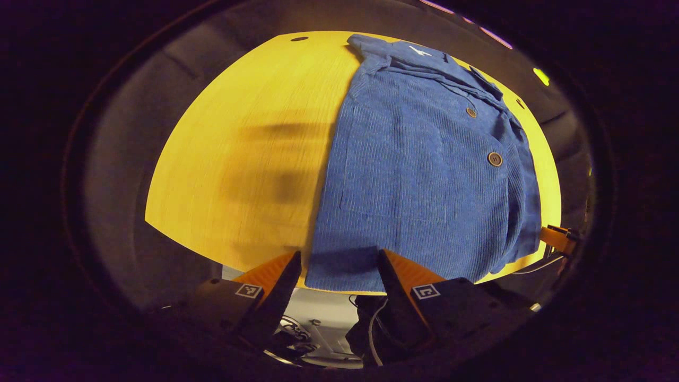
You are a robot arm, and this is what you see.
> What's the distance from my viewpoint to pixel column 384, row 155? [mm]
167 mm.
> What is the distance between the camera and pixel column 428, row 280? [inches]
3.4 in.
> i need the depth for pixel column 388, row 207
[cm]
15.6 cm.
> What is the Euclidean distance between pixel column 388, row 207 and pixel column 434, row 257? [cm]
7.9 cm.
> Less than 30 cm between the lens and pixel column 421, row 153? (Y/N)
Y.
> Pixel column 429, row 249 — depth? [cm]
14.5 cm.
